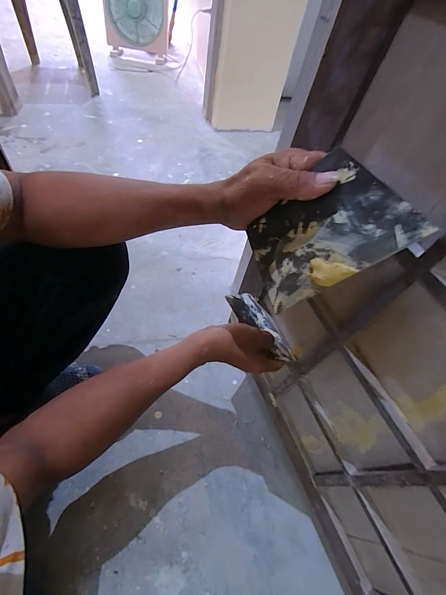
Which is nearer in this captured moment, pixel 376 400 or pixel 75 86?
pixel 376 400

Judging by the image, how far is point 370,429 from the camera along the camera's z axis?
36.3cm

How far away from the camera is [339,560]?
48.4 cm

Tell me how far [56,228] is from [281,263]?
26.1 cm

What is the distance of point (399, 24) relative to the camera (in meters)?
0.209

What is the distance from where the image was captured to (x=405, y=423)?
0.307m

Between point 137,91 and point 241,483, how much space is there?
5.277ft

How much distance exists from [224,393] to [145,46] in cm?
182.2

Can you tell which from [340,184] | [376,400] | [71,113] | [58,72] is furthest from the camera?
[58,72]

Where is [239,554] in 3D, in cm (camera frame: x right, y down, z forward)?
(2.4, 43.8, 50.7)

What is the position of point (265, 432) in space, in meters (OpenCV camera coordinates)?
(0.087, 0.283, 0.623)

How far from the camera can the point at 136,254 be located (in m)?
0.818

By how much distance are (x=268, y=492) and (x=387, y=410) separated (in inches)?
14.56

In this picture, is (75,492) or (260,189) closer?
(260,189)

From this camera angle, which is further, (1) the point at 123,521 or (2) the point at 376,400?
(1) the point at 123,521

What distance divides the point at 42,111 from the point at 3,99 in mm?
134

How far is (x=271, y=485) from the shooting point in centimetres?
57.4

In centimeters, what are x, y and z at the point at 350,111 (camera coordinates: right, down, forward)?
(11.6, -17.4, 26.2)

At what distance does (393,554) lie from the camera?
366 millimetres

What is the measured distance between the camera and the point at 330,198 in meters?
0.247

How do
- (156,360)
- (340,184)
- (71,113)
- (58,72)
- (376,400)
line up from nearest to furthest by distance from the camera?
(340,184) < (376,400) < (156,360) < (71,113) < (58,72)

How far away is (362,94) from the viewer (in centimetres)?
24.5

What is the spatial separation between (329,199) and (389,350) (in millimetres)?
169
